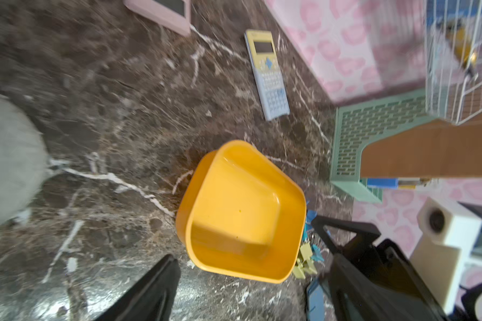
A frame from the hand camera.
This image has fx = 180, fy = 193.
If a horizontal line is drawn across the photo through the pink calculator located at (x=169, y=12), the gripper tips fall below it.
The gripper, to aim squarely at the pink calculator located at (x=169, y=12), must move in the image up.
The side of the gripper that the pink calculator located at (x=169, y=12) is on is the left.
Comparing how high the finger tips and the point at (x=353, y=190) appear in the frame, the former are lower.
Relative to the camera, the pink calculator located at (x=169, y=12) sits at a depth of 24.7 cm.
